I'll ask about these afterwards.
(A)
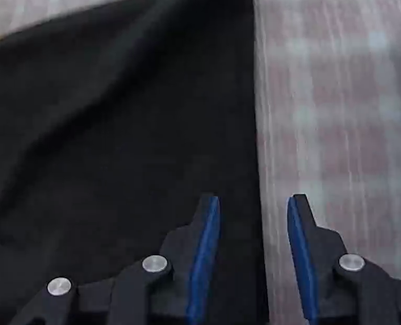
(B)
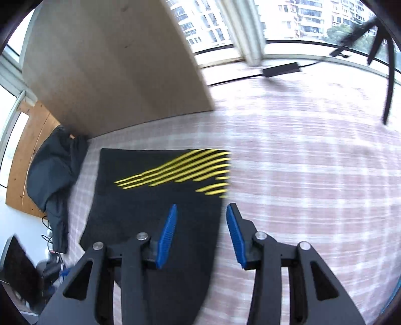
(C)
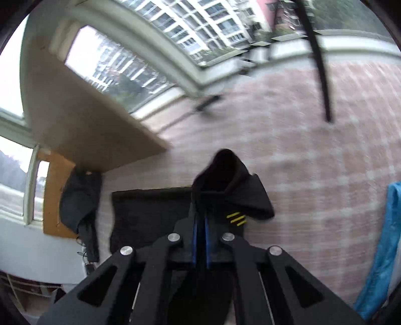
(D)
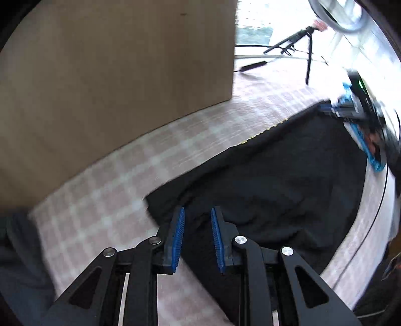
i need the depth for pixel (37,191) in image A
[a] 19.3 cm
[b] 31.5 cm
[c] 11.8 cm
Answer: a
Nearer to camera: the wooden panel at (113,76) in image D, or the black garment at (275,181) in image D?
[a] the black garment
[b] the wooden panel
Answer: b
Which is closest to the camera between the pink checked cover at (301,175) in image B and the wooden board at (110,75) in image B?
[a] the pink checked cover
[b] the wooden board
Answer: a
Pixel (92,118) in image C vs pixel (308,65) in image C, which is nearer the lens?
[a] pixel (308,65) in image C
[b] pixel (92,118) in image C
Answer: a
